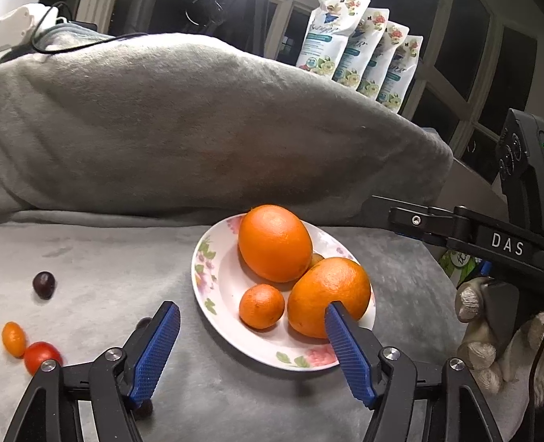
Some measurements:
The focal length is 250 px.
Which one's further back, the floral plate at (217, 289) or point (259, 131)?

Point (259, 131)

How much distance lies between the small mandarin at (261, 306) and the floral plate at (217, 289), point to point? Write numbers in words.

Forty-three millimetres

what is distance of the big grey cushion at (177, 134) to the camera
Write numbers in words.

Two hundred millimetres

Camera-to-dark grape at (44, 285) range? Write numbers in words.

One hundred thirty-four millimetres

